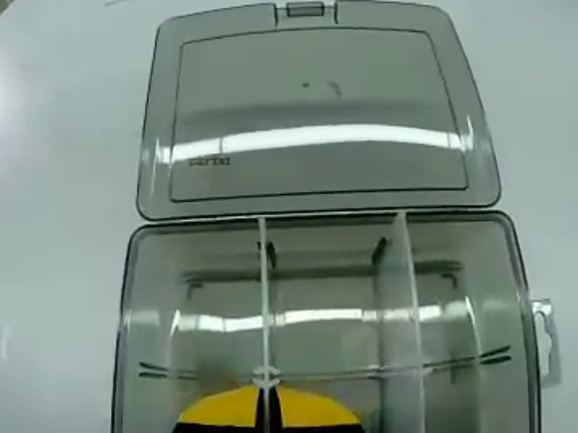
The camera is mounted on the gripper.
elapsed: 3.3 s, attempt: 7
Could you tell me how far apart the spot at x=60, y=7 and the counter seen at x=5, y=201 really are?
0.438 m
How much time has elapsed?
3.3 seconds have elapsed.
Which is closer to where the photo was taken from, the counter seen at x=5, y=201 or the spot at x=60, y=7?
the counter seen at x=5, y=201
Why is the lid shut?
The lid isn't shut; it is open.
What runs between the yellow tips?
a thin upright divider
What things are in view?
clear grey plastic box with lid and dividers, yellow and black tips, white surface
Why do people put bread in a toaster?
They do it to make the bread warm, brown and crisp.
